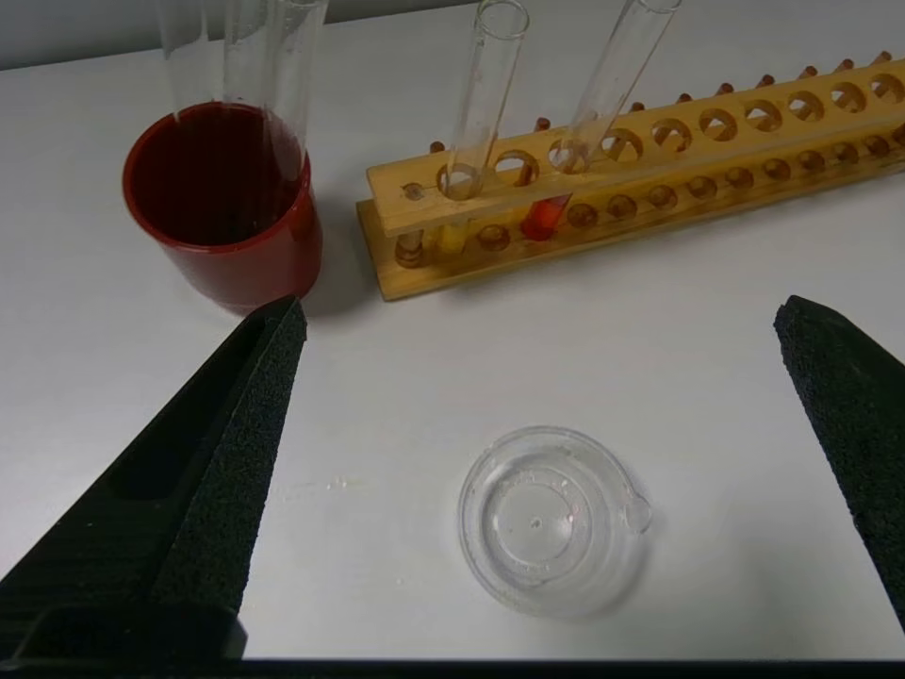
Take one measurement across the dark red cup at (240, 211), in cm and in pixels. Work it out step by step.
Real size ≈ 10.9 cm
Opposite edges: (159, 120), (309, 289)
Apparent size = sqrt((309 - 159)^2 + (289 - 120)^2) = 226 px
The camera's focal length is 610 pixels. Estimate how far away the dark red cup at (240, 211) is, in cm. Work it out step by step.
Depth = focal length * real size / apparent size = 610 * 10.9 / 226 = 29.4 cm
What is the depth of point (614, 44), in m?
0.239
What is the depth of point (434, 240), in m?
0.366
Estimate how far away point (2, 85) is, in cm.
38.4
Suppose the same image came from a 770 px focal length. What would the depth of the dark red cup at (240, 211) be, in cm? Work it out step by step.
Depth = focal length * real size / apparent size = 770 * 10.9 / 226 = 37.1 cm
